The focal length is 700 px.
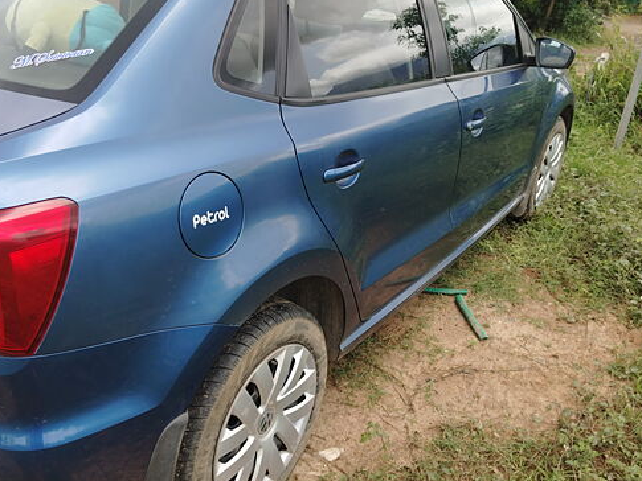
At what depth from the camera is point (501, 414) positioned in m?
2.79

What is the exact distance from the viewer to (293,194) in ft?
6.20

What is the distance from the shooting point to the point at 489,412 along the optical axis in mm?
2791

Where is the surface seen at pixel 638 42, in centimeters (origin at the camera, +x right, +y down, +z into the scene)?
(337, -210, 743)

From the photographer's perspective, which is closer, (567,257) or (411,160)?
(411,160)

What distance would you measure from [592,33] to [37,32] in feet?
37.0

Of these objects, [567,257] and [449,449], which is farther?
[567,257]

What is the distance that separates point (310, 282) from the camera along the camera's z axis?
2116 mm

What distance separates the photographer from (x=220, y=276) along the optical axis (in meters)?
1.66

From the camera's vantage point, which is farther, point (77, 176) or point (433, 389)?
point (433, 389)

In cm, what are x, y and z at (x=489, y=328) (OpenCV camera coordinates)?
(81, 42, 340)

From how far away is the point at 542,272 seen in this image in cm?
395

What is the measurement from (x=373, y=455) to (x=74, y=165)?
1.59m

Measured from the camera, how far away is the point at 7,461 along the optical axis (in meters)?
1.43

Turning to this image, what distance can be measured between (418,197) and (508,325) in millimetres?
1179

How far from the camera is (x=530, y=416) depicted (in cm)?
279

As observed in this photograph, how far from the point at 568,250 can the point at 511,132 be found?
45.1 inches

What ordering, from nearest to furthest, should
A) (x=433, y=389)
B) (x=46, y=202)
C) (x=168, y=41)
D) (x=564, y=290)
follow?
(x=46, y=202), (x=168, y=41), (x=433, y=389), (x=564, y=290)

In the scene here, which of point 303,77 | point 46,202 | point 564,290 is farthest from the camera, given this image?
point 564,290

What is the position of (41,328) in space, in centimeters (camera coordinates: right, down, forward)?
(-55, 17, 138)

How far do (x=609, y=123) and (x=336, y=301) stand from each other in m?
5.04

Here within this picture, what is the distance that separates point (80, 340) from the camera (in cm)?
143

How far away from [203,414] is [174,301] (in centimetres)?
36
